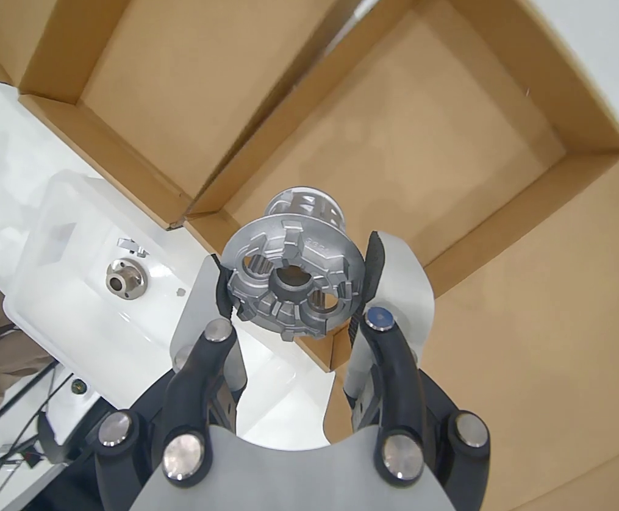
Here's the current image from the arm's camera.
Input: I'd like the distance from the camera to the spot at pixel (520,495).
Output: Around 258 millimetres.
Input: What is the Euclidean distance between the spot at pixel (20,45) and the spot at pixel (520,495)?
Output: Around 645 millimetres.
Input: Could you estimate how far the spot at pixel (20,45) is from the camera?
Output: Around 249 millimetres.
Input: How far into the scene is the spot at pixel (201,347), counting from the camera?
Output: Around 83 millimetres.
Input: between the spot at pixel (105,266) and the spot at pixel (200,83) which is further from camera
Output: The spot at pixel (105,266).
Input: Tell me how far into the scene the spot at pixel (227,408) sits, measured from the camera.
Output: Around 86 millimetres.
